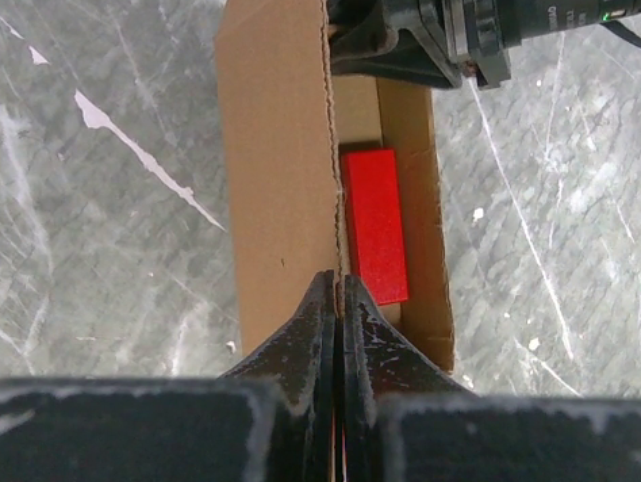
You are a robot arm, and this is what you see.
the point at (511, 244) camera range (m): 0.34
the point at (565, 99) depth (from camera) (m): 0.34
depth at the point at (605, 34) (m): 0.35
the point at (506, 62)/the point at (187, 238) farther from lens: point at (187, 238)
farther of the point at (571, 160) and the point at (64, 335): point at (571, 160)
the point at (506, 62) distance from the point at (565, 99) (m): 0.17
